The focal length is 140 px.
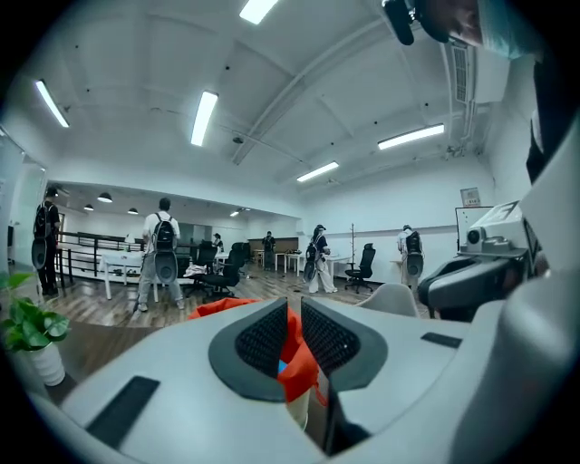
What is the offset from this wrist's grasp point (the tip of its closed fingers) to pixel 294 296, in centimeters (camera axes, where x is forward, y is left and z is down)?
(257.7, -4.2, 133.2)

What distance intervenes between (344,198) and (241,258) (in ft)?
11.12

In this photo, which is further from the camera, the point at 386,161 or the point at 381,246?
the point at 381,246

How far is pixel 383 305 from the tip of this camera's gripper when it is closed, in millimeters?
1104

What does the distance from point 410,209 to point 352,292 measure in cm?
244.8

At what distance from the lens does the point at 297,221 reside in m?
5.28

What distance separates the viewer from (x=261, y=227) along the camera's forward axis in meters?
6.05

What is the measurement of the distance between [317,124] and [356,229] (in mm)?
2884

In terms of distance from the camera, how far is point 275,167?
12.811ft

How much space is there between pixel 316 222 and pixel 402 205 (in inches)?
107.23

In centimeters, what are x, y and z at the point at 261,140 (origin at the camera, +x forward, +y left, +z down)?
(276.0, 69.1, -207.4)

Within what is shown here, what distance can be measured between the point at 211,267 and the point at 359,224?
3.83 m

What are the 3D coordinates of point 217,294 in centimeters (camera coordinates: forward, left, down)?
(225.4, 138.3, 119.6)

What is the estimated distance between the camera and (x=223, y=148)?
3.05 metres

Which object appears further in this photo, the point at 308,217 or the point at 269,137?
the point at 308,217

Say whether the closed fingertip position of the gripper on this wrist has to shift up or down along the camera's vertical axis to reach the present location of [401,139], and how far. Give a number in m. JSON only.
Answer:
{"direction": "up", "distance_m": 1.564}

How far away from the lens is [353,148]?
2644 millimetres

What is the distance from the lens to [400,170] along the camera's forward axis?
284.7cm

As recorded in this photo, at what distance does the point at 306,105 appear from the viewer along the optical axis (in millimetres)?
1954

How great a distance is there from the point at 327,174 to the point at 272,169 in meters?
1.72

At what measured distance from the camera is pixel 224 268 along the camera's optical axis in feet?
7.84

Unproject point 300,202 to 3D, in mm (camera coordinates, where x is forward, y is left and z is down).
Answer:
(5170, -335, -1075)

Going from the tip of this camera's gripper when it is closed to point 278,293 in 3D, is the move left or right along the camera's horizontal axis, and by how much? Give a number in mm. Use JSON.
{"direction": "left", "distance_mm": 295}

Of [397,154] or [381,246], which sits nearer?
[397,154]

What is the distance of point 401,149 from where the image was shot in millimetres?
2400
